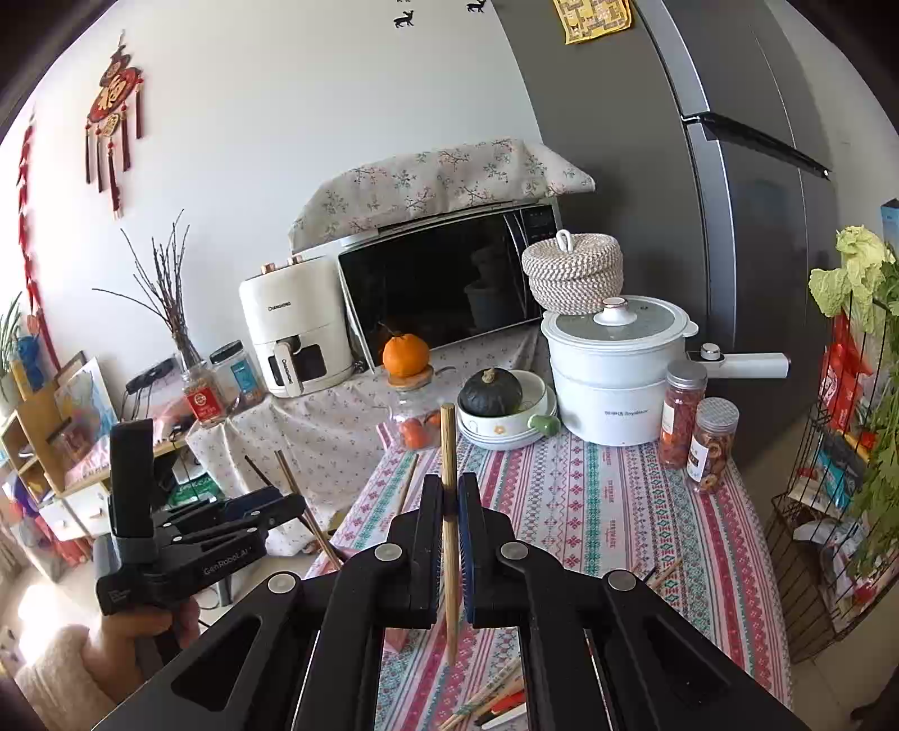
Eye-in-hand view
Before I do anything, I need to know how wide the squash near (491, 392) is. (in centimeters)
roughly 10.1 cm
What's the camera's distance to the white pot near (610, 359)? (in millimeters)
roughly 405 mm
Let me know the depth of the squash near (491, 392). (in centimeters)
roughly 53.8 cm
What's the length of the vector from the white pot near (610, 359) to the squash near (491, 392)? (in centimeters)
roughly 19.6 cm
